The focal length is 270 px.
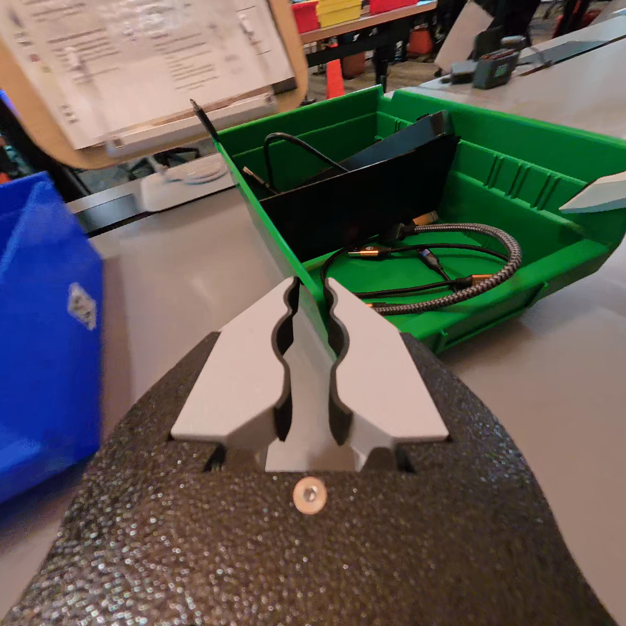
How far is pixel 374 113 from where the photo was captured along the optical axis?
32.8 cm

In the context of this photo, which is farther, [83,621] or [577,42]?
[577,42]

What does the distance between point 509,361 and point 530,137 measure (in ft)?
0.54

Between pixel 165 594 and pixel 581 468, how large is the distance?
20.1 cm

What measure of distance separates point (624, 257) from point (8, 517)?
19.44 inches

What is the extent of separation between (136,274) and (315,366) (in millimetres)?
253

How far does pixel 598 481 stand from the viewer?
5.60 inches

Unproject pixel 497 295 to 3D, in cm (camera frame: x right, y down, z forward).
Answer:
(10.7, -1.0, 15.8)

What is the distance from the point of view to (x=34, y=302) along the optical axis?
0.595 feet

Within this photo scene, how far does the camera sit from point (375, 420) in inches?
2.66

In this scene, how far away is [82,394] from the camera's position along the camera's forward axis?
19.3cm

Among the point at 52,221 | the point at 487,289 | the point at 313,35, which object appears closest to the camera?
the point at 487,289

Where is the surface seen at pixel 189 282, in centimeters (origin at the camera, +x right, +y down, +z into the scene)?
(-13.4, -3.4, 29.6)

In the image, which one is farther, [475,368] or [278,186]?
[278,186]

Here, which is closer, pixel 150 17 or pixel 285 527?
pixel 285 527

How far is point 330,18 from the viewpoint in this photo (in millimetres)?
1455

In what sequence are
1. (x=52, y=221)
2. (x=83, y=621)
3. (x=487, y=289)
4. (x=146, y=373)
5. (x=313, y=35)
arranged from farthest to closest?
(x=313, y=35)
(x=52, y=221)
(x=146, y=373)
(x=487, y=289)
(x=83, y=621)

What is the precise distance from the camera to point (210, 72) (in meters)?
0.33

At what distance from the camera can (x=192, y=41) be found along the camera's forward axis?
315 mm

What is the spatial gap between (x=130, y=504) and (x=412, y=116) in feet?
1.21

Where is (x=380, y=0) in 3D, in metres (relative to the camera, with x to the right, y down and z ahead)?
(0.392, -1.818, 1.550)

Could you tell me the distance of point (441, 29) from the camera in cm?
388.1

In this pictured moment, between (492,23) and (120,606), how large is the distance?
373.5 cm
